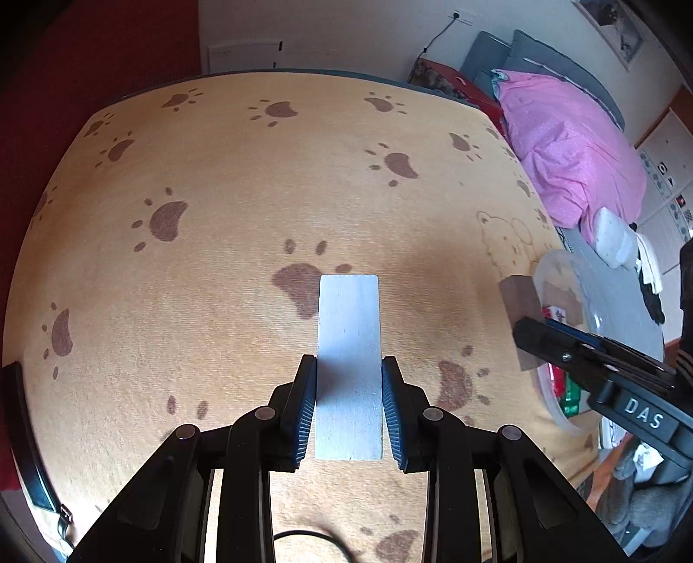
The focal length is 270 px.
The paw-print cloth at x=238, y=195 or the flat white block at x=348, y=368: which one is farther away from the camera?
paw-print cloth
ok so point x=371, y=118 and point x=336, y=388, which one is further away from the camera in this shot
point x=371, y=118
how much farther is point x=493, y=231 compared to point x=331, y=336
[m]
0.150
